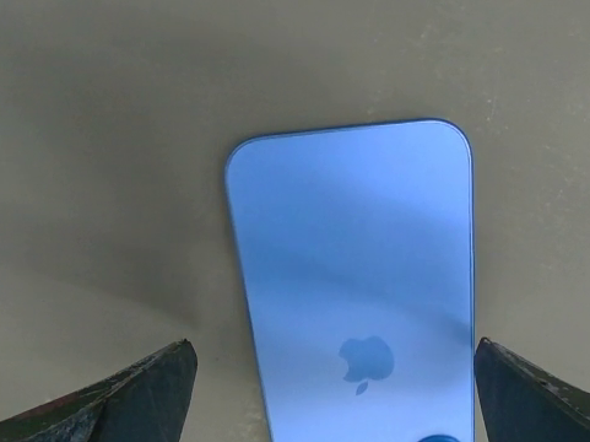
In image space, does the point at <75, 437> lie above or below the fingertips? In the photo, the point at <75, 437> is below the fingertips.
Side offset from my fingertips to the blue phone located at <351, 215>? 0.5 cm to the right or so.
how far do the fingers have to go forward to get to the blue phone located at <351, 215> Close to 2.8 cm.
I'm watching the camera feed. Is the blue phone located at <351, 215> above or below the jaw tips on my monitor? The blue phone located at <351, 215> appears above the jaw tips in the photo.
